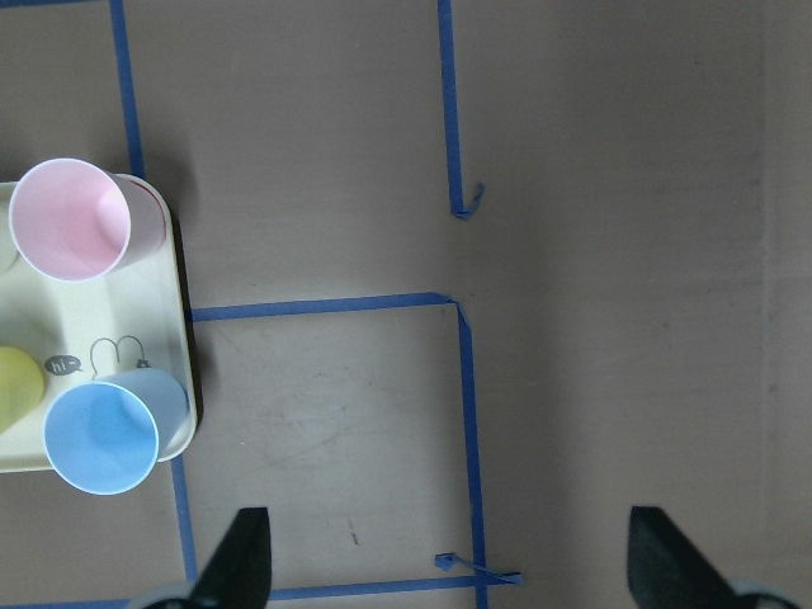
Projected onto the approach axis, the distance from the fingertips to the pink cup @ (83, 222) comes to 285 mm.
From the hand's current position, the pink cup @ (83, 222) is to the left.
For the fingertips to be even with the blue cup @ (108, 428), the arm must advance 278 mm.
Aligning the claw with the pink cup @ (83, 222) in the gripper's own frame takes 256 mm to the left and 88 mm up.
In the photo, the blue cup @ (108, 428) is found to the left of the gripper.
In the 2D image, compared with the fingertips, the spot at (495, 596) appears lower.
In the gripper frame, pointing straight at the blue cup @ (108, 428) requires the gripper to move down.
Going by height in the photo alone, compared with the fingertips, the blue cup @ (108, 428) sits higher.
